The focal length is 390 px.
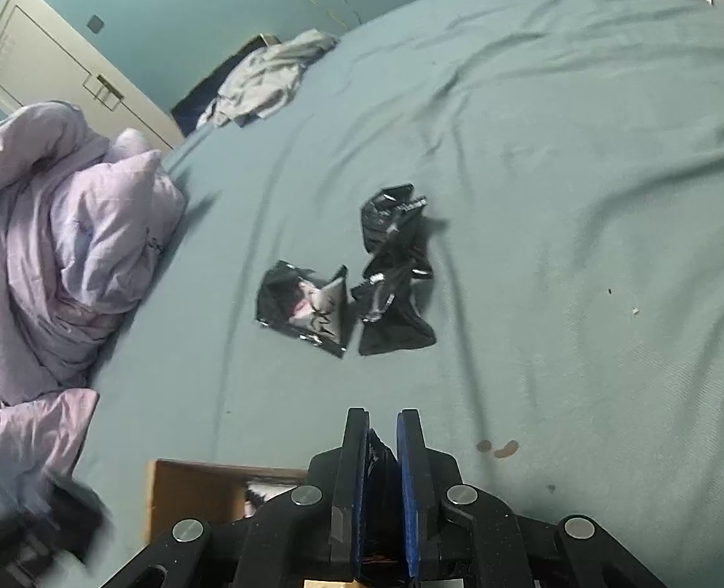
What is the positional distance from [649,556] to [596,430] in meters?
0.08

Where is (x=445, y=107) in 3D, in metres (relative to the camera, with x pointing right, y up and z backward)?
(0.092, 0.212, -0.394)

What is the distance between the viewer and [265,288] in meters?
0.34

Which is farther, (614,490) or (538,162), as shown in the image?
(538,162)

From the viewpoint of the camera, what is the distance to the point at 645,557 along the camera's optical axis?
0.12 m

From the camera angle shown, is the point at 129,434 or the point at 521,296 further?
the point at 129,434

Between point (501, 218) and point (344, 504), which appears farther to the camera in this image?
point (501, 218)

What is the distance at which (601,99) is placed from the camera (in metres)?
0.28

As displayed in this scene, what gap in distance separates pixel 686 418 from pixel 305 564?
0.21 meters

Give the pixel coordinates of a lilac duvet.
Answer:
(25, 256)

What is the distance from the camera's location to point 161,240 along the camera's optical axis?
59.8 centimetres

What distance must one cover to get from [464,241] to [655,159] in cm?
17.7

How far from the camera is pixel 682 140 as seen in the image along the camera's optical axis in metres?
0.22

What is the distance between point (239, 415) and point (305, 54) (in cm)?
76.6

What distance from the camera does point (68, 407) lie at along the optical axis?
0.49 metres

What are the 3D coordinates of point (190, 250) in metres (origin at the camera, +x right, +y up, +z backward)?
(-0.263, 0.070, -0.550)

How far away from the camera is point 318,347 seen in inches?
12.36

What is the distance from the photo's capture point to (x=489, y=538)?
5.7 cm
